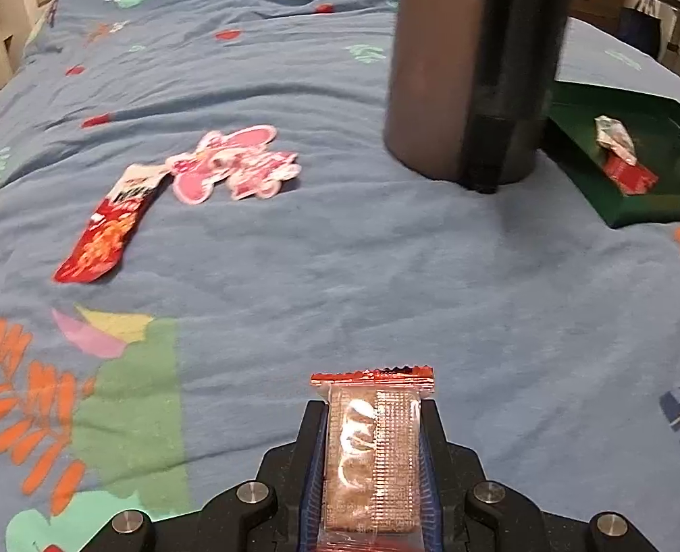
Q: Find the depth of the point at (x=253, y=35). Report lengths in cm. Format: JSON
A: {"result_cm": 57.0}
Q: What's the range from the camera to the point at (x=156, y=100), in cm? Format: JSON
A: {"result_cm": 41.9}
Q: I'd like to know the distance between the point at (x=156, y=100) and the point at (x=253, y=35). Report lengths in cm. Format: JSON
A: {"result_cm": 24.3}
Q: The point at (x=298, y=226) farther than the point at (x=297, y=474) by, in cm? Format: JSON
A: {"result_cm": 19.4}
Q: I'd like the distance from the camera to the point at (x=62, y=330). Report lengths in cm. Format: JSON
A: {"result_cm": 23.3}
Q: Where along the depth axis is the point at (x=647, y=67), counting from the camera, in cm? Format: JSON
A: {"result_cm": 57.2}
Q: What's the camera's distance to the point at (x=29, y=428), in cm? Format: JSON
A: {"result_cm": 18.9}
